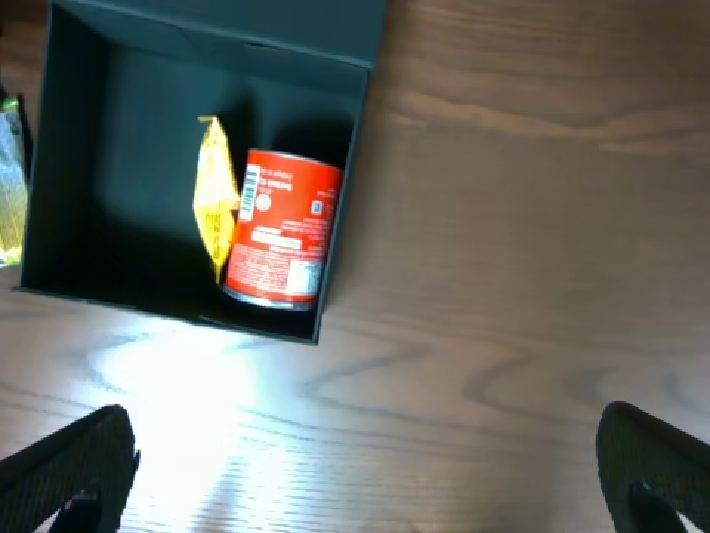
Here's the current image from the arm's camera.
With the gripper as reference, the red can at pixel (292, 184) sits to the left.
Lining the jaws up with the matte dark teal-black square box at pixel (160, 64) requires a translation of 15.2 cm left and 5.9 cm up.
Measured left/right from the fingertips, the yellow packet at pixel (216, 205) sits 10.2 cm left.
To be level with the red can, the gripper must still advance 23.3 cm.
Projected onto the approach axis, the distance from the fingertips to the matte dark teal-black square box comes to 31.9 cm.
